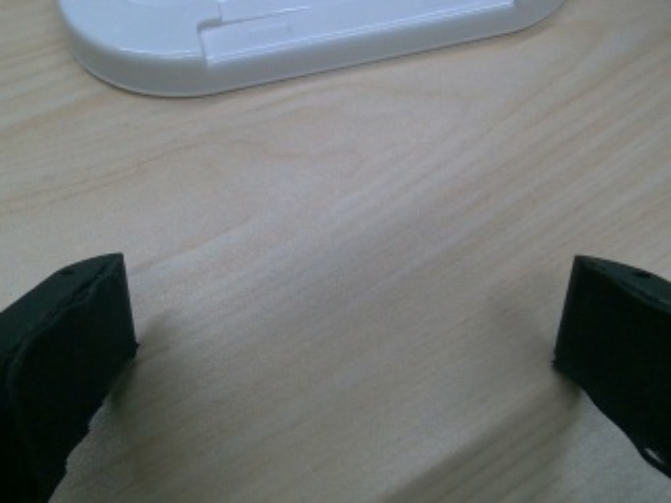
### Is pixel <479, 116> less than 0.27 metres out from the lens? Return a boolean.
true

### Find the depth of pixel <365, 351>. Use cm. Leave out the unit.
10.0

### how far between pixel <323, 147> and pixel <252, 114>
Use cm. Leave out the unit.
2.3

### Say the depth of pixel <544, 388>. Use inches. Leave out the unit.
3.9

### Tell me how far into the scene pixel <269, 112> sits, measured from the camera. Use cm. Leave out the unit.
12.8

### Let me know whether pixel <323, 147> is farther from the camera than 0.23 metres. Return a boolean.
false

